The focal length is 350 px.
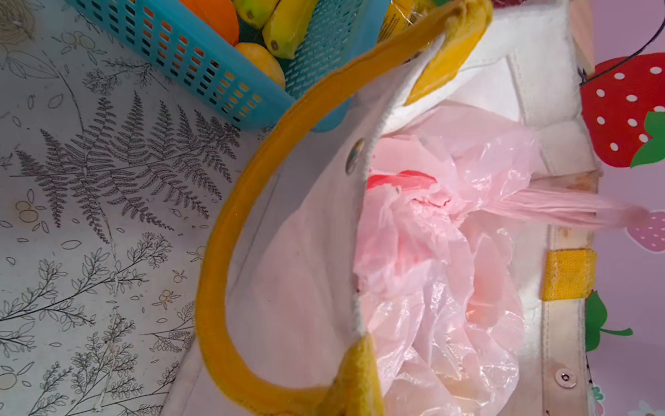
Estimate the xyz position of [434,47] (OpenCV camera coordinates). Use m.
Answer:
(0.034, -0.048, 0.120)

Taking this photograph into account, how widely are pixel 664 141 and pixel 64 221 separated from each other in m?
0.798

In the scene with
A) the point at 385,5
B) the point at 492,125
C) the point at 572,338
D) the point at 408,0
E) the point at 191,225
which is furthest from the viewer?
the point at 408,0

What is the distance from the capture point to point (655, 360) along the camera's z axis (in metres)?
0.570

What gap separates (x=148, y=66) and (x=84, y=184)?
103 mm

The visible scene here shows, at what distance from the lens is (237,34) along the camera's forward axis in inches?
11.36

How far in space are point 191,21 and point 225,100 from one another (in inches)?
2.72

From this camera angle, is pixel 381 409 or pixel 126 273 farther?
pixel 126 273

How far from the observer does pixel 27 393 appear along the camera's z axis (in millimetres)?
204

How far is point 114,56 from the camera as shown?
28.4 centimetres

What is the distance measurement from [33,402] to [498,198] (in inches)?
12.63

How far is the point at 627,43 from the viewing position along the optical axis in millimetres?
601

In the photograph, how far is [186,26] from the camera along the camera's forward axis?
8.88 inches

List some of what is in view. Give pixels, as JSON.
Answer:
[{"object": "yellow handle", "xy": [214, 261]}]

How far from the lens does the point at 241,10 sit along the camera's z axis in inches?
12.13

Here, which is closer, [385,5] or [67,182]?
[67,182]

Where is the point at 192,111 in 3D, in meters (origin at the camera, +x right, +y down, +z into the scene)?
(-0.117, -0.073, 0.308)

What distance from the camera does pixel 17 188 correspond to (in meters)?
0.230
